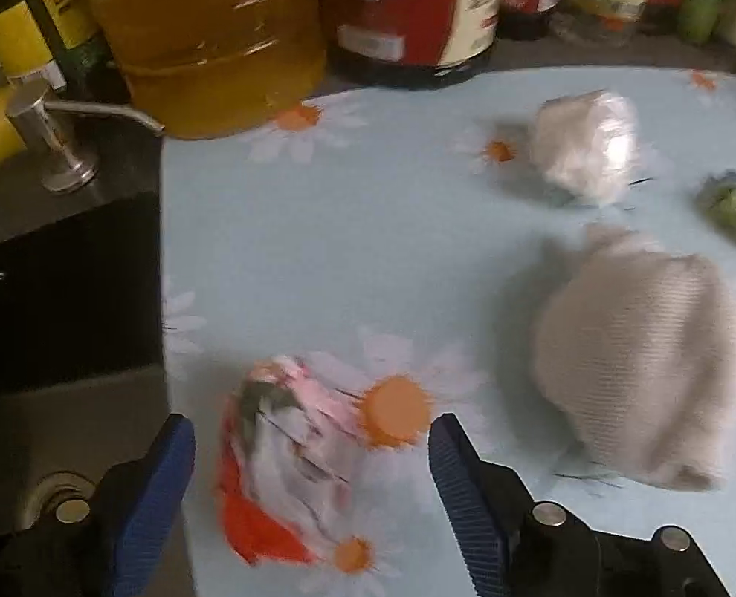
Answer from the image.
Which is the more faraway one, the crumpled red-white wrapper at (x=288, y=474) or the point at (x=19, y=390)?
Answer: The point at (x=19, y=390) is more distant.
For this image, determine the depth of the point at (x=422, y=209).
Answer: It's 0.196 m away.
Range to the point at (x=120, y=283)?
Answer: Close to 0.257 m.
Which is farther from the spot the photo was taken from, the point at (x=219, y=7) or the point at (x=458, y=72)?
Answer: The point at (x=458, y=72) is further away.
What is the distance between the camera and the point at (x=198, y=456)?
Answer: About 0.149 m.
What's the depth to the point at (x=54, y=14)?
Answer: It's about 0.159 m away.
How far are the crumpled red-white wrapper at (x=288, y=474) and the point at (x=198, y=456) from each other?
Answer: Just about 0.051 m.
